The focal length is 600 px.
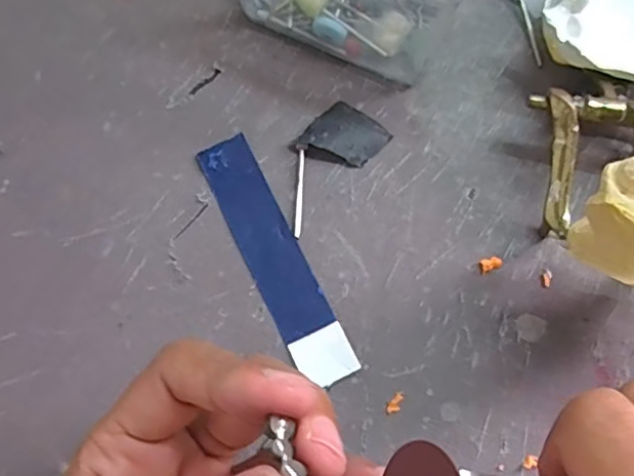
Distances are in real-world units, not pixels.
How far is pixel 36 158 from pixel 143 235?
56 mm

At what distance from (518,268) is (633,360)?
0.05 metres

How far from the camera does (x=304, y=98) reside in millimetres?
251

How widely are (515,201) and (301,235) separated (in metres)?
0.09

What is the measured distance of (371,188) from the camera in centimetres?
24.0

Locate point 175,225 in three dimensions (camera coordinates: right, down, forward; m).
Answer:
(-0.055, -0.005, 0.233)

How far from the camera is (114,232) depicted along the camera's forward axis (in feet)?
0.76

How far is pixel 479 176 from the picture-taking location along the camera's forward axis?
241 mm

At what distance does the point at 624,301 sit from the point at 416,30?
0.14 metres

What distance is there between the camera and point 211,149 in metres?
0.24

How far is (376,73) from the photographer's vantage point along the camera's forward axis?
0.26 metres

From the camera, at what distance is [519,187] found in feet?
0.79

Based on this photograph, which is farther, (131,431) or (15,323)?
(15,323)

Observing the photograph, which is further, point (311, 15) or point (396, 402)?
point (311, 15)

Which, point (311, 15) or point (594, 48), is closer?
point (594, 48)

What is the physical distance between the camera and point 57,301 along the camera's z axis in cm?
22.5

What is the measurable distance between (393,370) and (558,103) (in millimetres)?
114

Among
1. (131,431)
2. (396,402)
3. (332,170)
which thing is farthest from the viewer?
(332,170)

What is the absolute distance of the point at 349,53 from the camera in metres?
0.25

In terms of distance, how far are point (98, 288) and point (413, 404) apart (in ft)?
0.41

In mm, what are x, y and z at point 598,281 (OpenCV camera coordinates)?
(107, 17, 228)

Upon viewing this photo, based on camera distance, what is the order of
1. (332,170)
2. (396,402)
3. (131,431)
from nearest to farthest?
(131,431)
(396,402)
(332,170)

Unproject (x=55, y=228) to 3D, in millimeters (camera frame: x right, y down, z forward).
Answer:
(-100, -4, 233)
